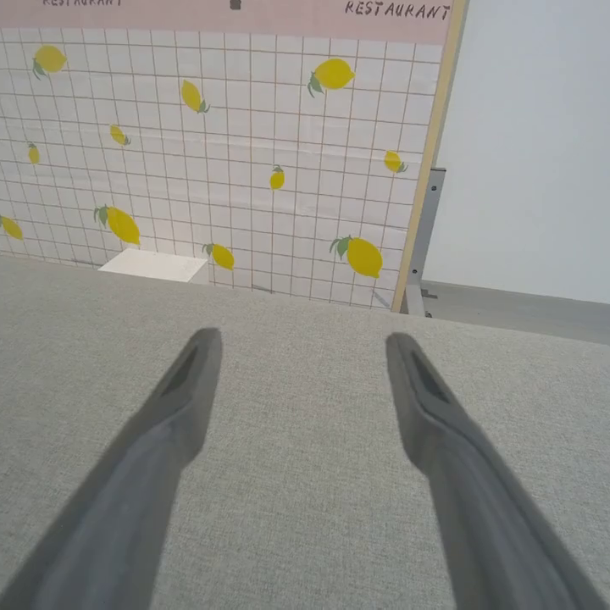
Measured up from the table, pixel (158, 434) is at 7 inches.
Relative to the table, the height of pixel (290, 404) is 0 inches.
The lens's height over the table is 9 inches.
